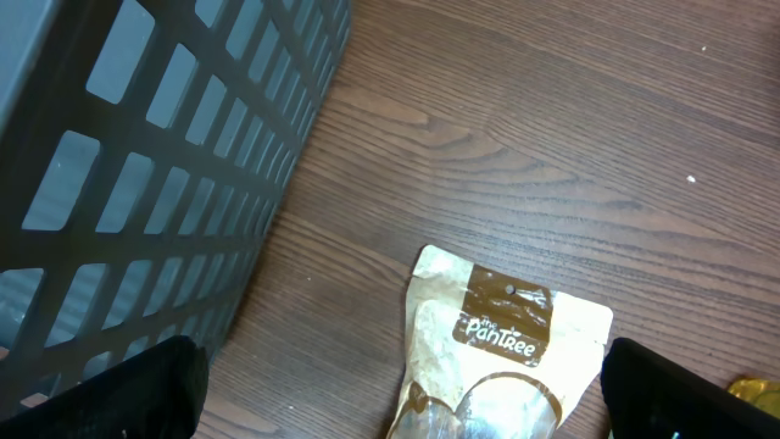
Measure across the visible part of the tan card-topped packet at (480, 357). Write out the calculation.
Real size ~ 14.3 cm
Opposite edges: (406, 341), (589, 382)
Size in pixels = sqrt((589 - 406)**2 + (382 - 341)**2) = 188 px
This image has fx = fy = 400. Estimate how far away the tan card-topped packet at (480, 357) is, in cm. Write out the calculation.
Distance from the camera = focal length * real size / size in pixels = 400 * 14.3 / 188 = 30.4 cm
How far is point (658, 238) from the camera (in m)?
0.316
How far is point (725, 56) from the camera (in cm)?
32.4
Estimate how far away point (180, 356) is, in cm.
8.7
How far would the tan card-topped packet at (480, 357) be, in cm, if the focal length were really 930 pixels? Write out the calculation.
Distance from the camera = focal length * real size / size in pixels = 930 * 14.3 / 188 = 70.7 cm
